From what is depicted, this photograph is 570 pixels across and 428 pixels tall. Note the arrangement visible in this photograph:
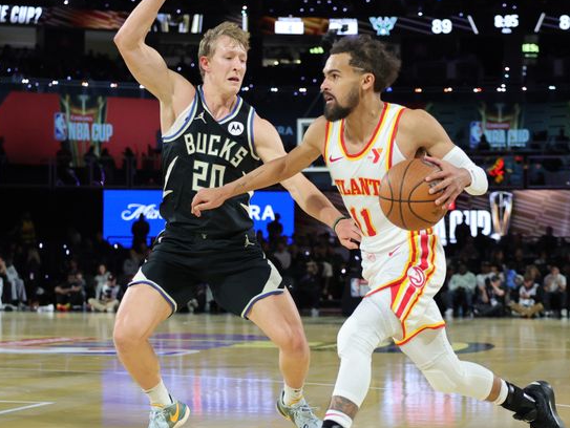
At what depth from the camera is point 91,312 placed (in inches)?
879

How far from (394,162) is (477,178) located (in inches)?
14.8

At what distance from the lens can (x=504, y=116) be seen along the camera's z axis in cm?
3440

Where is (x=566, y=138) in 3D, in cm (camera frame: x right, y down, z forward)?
(918, -245, 3343)

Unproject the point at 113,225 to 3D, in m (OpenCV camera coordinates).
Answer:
(-5.07, 0.33, 29.95)

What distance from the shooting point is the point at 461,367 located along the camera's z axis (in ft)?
15.3

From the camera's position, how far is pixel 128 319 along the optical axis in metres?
4.97

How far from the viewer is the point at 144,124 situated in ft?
111

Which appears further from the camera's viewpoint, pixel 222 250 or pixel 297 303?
pixel 297 303

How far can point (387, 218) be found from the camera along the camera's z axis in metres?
4.41

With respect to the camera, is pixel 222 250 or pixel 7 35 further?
pixel 7 35

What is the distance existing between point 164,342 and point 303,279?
32.3 feet

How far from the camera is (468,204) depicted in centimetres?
3147

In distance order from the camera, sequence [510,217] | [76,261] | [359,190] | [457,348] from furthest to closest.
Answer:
[510,217], [76,261], [457,348], [359,190]

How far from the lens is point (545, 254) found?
25.1 metres

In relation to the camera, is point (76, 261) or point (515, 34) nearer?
point (76, 261)

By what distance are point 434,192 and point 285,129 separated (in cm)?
3030

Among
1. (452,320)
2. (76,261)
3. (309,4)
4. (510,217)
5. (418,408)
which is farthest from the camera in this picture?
(309,4)

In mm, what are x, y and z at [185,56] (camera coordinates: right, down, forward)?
(-3529, -5588, 35933)

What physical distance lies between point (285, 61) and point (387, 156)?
32.7 m

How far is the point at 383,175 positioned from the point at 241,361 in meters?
5.71

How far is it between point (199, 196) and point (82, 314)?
56.0 ft

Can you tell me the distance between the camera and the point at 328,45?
35.0 meters
